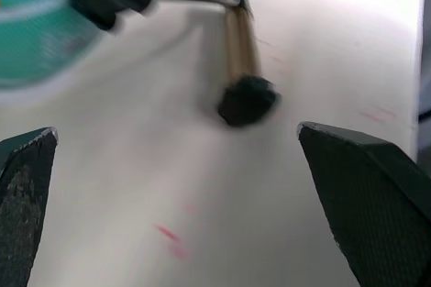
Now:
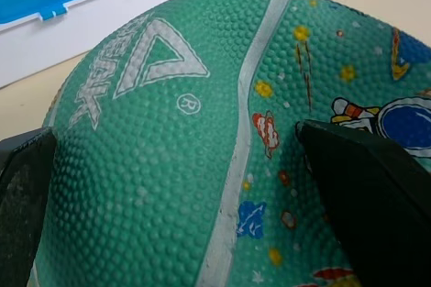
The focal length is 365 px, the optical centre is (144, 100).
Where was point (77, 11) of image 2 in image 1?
out of view
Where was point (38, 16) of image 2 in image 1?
out of view
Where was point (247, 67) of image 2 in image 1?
out of view
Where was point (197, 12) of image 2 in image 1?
out of view
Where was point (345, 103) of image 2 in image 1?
out of view
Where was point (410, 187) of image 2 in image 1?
on the gripper
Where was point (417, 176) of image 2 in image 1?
on the gripper
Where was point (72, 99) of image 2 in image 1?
out of view
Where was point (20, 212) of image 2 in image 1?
on the gripper
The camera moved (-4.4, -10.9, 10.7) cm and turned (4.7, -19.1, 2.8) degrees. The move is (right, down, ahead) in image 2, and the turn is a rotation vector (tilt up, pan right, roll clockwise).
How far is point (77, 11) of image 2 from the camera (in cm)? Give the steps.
Match in image 1: out of view, so can't triangulate
Depth by eye: about 36.5 cm
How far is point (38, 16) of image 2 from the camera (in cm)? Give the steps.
Match in image 1: out of view, so can't triangulate
Depth by eye: about 33.8 cm
